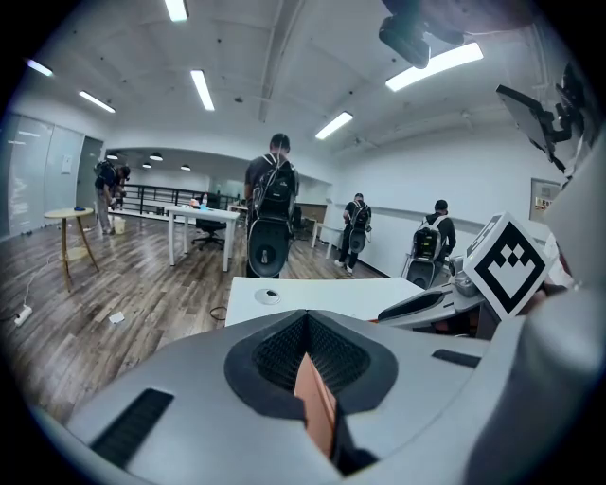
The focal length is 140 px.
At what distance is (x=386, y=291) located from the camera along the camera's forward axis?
490 mm

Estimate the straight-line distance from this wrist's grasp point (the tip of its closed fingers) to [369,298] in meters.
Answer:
0.39

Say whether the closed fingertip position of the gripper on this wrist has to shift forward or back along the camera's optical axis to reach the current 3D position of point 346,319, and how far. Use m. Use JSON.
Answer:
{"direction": "back", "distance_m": 0.022}

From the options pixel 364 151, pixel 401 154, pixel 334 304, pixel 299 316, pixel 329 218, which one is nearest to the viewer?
pixel 299 316

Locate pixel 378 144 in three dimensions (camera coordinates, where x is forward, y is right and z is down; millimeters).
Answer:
(2939, 1806, -2388)

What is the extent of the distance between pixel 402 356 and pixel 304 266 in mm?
2553

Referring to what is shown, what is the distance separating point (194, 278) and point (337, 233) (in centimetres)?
357.5

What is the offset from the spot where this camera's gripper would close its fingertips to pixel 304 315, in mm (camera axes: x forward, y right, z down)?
(-9, -9, 3)

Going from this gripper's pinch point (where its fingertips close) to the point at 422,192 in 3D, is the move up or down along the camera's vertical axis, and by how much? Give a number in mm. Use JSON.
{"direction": "up", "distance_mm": 919}

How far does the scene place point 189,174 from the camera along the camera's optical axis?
11.358 feet

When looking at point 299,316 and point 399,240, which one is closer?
point 299,316

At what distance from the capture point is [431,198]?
6.389ft

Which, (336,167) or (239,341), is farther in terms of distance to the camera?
(336,167)

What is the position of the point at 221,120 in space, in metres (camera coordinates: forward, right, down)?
(2.809, -2.234, -3.185)

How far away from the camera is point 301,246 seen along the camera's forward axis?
151.14 inches

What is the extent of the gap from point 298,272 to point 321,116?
352.4 centimetres

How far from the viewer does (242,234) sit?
3.73 m

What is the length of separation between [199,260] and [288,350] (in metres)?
2.30

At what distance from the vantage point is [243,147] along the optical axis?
132.27 inches

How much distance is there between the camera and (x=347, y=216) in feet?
9.02

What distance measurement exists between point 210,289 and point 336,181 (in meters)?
4.61

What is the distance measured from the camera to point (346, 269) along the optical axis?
2.87m

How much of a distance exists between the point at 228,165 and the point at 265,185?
402.6cm

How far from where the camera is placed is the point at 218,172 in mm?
3807

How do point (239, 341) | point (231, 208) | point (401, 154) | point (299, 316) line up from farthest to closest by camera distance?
point (231, 208) > point (401, 154) > point (299, 316) > point (239, 341)

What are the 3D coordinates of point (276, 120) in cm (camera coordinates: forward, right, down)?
(320.3, -80.1, -327.9)
